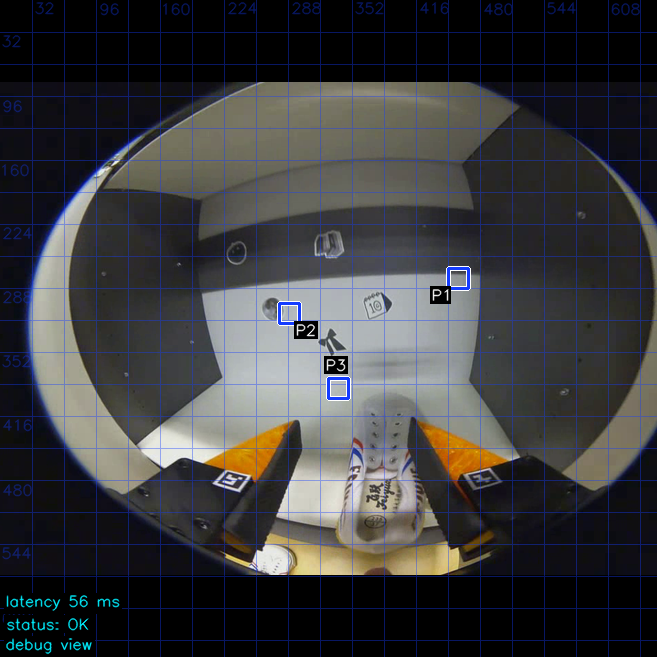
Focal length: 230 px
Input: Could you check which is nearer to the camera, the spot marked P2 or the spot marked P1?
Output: The spot marked P1.
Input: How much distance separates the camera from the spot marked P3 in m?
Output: 0.366m.
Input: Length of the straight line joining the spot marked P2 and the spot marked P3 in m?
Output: 0.168m.
